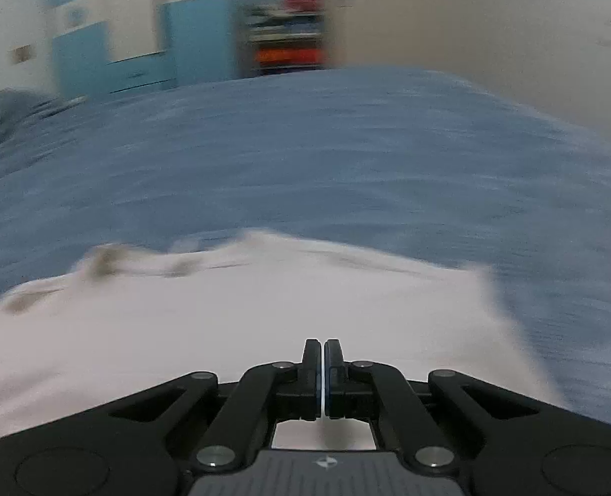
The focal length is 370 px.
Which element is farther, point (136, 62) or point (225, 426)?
point (136, 62)

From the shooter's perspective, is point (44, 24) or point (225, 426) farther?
point (44, 24)

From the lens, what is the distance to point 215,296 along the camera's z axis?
0.278m

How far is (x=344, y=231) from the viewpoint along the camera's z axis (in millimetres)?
369

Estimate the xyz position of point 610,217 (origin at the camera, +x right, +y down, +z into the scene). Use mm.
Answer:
(354, -40, 331)

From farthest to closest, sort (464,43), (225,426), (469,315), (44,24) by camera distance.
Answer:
(464,43), (44,24), (469,315), (225,426)

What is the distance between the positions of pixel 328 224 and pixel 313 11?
226.9cm

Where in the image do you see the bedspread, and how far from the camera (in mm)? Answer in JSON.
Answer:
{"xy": [349, 150], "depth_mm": 554}

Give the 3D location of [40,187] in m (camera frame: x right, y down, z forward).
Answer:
(-0.529, -0.125, 0.606)

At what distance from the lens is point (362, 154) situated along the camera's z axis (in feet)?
1.754

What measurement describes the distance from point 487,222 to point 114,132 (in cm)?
84.5

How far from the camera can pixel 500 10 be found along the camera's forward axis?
156.3cm

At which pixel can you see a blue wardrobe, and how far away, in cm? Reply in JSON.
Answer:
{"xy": [185, 26], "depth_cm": 171.0}

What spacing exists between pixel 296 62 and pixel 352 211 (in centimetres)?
216.6

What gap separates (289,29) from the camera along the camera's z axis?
210.7 cm

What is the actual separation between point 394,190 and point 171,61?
1.891 m

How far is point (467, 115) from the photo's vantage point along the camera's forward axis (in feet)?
2.159

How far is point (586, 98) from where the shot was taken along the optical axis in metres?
1.125

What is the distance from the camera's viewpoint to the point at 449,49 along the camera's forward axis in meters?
2.184
